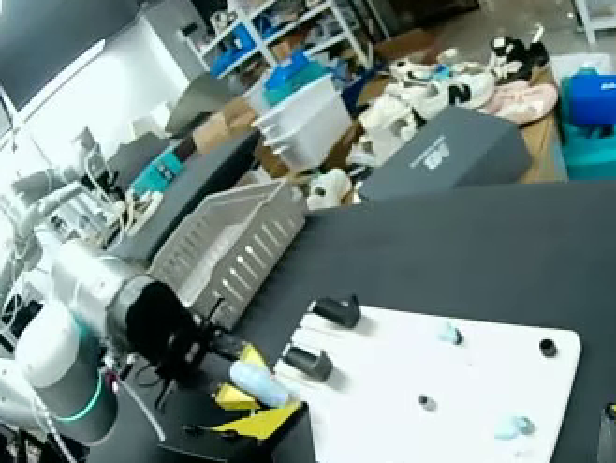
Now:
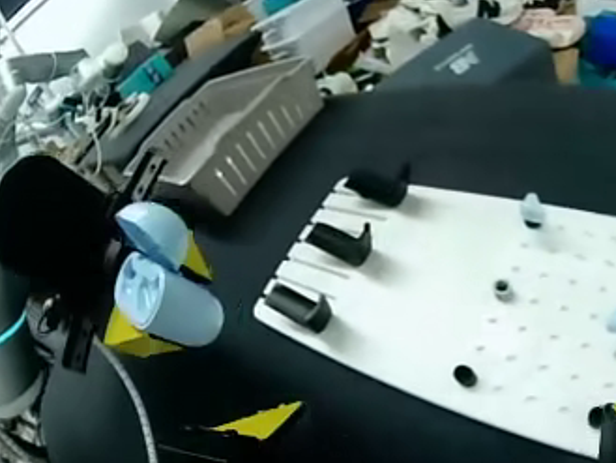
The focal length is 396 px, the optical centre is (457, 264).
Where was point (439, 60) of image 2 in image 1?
[414, 157]
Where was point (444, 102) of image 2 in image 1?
[399, 218]
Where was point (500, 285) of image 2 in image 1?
[422, 399]
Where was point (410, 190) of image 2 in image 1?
[363, 312]
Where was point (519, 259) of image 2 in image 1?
[443, 372]
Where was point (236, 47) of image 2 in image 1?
[237, 149]
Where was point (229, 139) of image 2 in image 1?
[223, 264]
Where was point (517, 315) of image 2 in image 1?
[438, 423]
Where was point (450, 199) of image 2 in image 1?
[393, 319]
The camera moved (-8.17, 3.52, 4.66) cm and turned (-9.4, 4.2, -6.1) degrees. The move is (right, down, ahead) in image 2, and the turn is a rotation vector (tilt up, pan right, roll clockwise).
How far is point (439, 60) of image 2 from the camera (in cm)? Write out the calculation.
Same point in image 1: (414, 157)
Lens distortion: too large to triangulate
Estimated depth: about 72.3 cm
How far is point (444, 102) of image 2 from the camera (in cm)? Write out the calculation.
Same point in image 1: (399, 218)
Lens distortion: too large to triangulate
Estimated depth: about 42.0 cm
